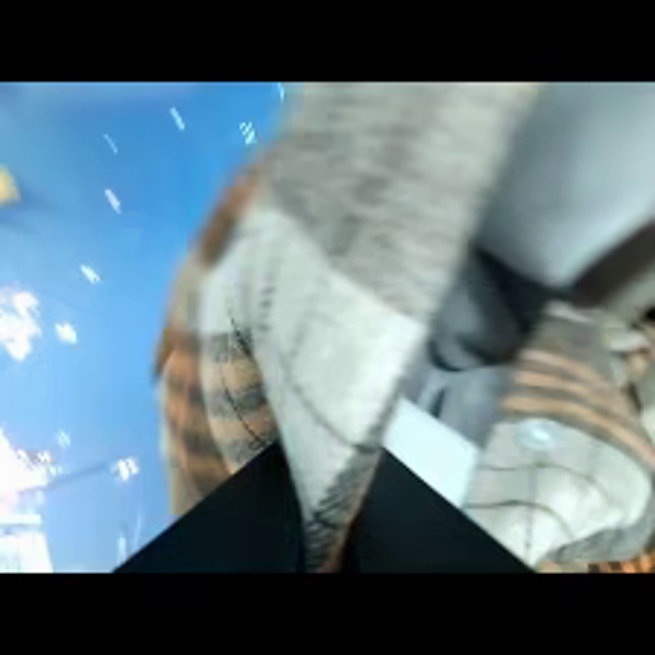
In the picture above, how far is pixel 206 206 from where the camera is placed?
17.04 inches

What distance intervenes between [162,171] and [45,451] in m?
0.20

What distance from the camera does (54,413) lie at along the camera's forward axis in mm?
455

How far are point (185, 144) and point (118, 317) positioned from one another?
4.55 inches

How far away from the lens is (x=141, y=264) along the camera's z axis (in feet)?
1.46

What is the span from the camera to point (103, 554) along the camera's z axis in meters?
0.46

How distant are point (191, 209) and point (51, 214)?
0.09 m

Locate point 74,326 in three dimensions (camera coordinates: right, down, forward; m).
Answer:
(-0.147, -0.008, 0.449)

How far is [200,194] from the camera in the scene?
0.43 m

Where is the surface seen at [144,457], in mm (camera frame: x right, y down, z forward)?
(-103, 76, 449)

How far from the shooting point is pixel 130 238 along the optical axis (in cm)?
44.1

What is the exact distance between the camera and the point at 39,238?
0.44 meters

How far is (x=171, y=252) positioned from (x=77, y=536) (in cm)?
19.4

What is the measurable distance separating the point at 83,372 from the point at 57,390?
0.02 m

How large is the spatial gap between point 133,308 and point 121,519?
0.14 m

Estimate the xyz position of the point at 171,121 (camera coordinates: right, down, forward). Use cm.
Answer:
(-8.2, -13.3, 42.9)

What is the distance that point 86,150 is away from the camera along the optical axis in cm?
43.5

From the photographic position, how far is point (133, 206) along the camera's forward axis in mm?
438
